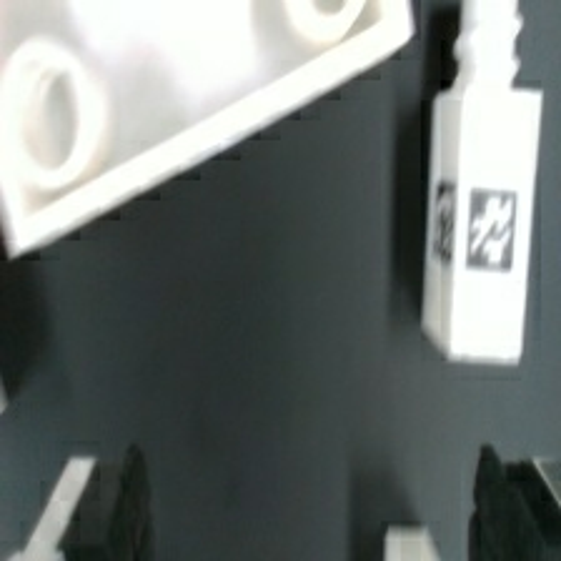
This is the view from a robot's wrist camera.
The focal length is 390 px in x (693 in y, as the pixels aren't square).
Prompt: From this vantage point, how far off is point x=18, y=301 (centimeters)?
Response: 19.2cm

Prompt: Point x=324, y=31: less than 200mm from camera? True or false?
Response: True

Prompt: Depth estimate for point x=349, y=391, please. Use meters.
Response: 0.202m

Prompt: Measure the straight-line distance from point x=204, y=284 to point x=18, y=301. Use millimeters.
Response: 89mm

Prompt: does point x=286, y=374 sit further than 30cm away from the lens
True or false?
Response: False

